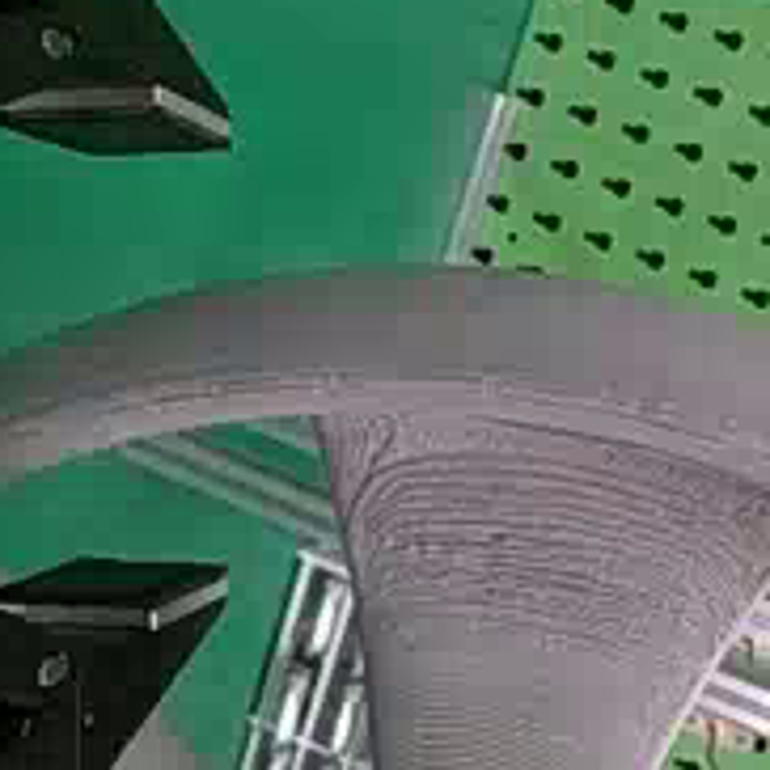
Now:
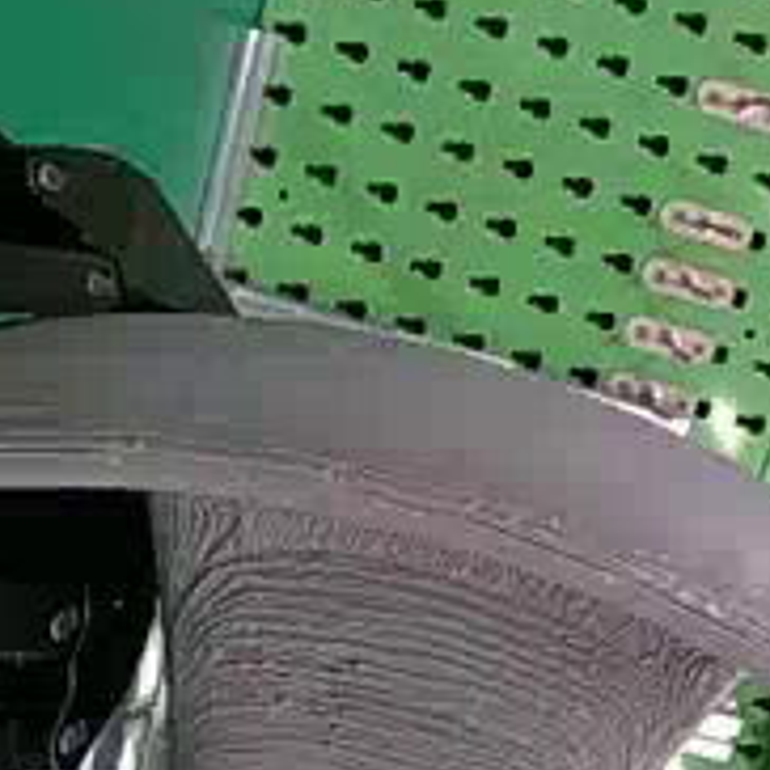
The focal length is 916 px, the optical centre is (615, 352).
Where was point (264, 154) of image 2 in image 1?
[499, 202]
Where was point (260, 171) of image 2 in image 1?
[494, 216]
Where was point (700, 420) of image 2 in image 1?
out of view
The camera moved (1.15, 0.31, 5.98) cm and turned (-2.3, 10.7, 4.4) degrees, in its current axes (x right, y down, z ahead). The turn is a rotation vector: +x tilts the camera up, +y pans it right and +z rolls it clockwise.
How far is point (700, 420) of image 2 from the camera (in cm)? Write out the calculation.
In image 1: out of view, so can't triangulate
Estimated depth ≈ 74.3 cm
